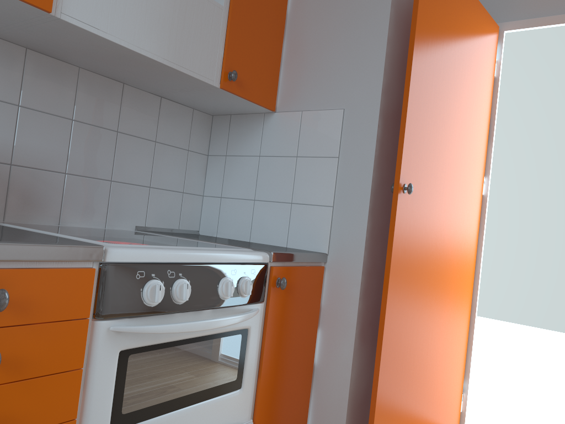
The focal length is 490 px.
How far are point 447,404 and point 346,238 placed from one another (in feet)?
3.27

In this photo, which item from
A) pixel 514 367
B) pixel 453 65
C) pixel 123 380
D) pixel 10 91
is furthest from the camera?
pixel 514 367

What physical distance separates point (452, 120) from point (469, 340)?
107cm

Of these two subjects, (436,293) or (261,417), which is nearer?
(261,417)

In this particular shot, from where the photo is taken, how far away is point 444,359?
83.3 inches

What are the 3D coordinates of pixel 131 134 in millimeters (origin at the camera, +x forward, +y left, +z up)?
(1887, 528, 278)

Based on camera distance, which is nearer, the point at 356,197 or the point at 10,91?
the point at 10,91

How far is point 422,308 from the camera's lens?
1.90 meters

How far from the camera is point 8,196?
153cm

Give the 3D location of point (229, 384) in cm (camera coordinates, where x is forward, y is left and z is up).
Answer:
(142, 11, -52)

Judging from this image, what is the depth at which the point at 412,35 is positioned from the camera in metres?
1.71

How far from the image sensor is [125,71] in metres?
1.68

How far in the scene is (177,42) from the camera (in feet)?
5.20

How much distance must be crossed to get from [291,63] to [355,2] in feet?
1.10

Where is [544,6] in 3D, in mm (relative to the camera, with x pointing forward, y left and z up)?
(2320, -1311, 947)

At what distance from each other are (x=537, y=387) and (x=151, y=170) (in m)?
7.83

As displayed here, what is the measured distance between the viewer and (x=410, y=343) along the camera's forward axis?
6.03 feet

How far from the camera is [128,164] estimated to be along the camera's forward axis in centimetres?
189

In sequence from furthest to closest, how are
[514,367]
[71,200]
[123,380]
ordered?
[514,367], [71,200], [123,380]

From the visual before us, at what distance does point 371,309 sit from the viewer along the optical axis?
72.4 inches

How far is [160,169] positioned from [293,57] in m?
0.71

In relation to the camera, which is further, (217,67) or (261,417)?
(217,67)

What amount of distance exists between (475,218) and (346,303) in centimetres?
91
